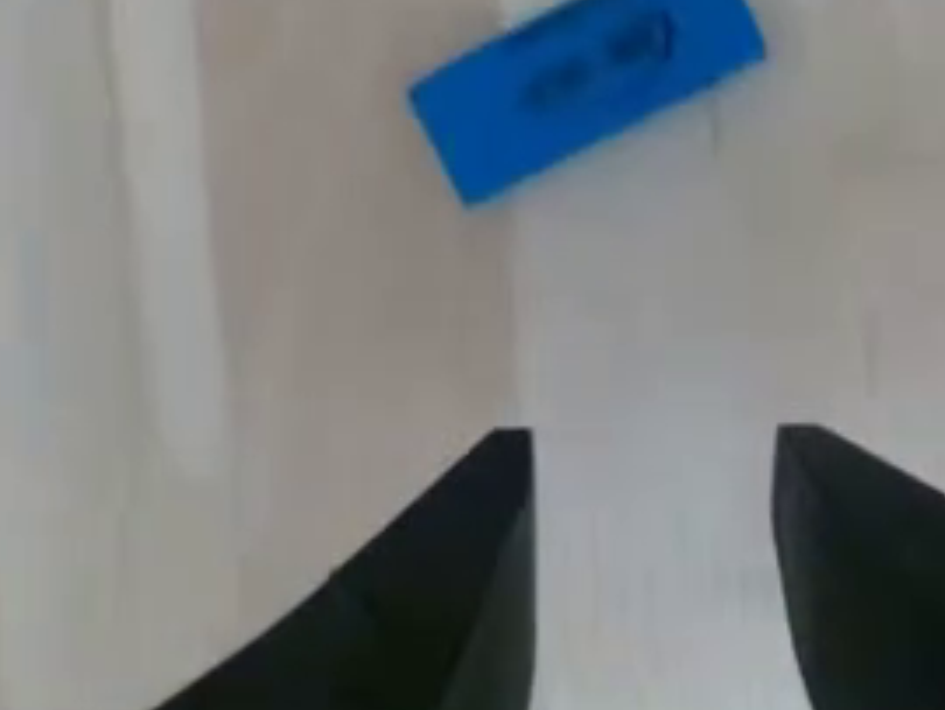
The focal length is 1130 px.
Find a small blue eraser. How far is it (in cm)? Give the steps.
Pixel: (649, 36)
Endpoints: (556, 8), (618, 130)
Size in pixels = √((618 - 556)² + (130 - 8)²) = 137 px
Physical size ≈ 1.9 cm
Depth = focal length × physical size / size in pixels = 1130 × 1.9 / 137 = 15.7 cm
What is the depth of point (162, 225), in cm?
17.7
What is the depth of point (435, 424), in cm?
17.7
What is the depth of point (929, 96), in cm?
16.1
